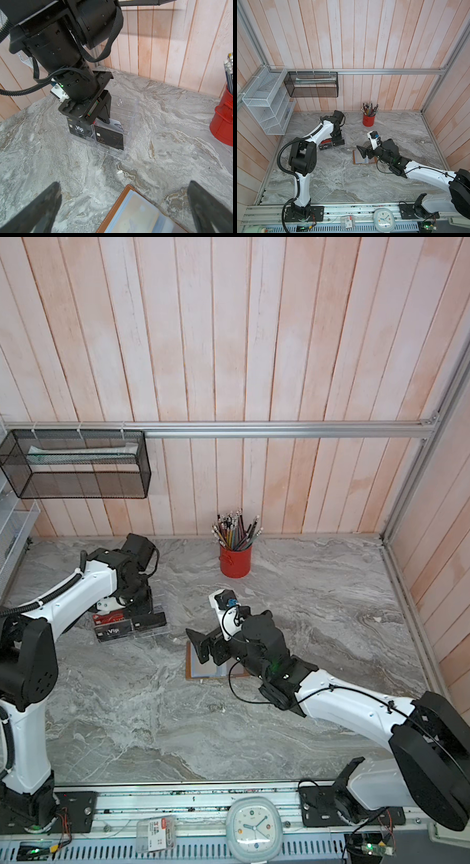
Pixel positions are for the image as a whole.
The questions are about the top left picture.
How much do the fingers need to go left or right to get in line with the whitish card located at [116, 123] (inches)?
0.5 inches left
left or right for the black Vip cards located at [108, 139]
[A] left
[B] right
[A]
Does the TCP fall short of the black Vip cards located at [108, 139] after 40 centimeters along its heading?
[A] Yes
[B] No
[B]
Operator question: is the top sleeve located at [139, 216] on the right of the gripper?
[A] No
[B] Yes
[B]
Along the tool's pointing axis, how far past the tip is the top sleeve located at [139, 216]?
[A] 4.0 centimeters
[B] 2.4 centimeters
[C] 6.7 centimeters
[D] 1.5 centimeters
[C]
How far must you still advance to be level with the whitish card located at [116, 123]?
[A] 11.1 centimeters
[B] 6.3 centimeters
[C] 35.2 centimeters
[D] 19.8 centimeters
[D]
